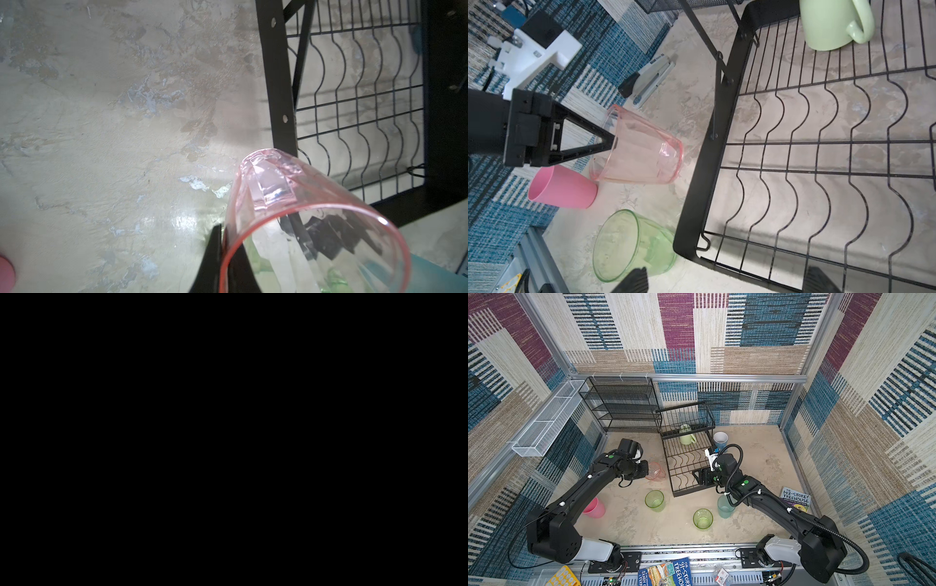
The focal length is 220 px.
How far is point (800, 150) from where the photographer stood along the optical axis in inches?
11.16

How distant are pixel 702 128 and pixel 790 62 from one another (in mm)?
195

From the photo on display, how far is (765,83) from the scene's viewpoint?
37.2 cm

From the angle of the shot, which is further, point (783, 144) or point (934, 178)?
point (783, 144)

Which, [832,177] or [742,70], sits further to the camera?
[742,70]

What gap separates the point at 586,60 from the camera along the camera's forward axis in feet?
2.128

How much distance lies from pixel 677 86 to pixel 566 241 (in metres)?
0.426

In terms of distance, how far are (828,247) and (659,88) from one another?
1.676 feet

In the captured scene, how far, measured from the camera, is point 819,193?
248 mm

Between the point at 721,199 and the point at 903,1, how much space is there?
0.373m

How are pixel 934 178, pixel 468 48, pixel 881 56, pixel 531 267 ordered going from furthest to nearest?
pixel 531 267 → pixel 468 48 → pixel 881 56 → pixel 934 178

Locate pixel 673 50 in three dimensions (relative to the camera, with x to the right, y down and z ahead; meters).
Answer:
(-0.075, -0.251, 0.643)

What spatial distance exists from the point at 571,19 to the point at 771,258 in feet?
2.272

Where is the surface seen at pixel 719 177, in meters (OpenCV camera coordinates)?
(0.028, 0.044, 0.338)

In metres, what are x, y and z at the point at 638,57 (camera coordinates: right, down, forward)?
(-0.199, -0.266, 0.745)

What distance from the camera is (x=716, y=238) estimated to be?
309 millimetres

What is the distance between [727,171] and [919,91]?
255mm

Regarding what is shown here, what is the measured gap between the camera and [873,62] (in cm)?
27.9

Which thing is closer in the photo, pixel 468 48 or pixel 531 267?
pixel 468 48

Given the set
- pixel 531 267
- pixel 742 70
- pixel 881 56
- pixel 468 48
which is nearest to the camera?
pixel 881 56

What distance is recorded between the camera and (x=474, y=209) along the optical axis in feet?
1.878

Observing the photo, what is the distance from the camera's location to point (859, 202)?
0.221m

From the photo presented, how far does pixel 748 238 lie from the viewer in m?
0.279
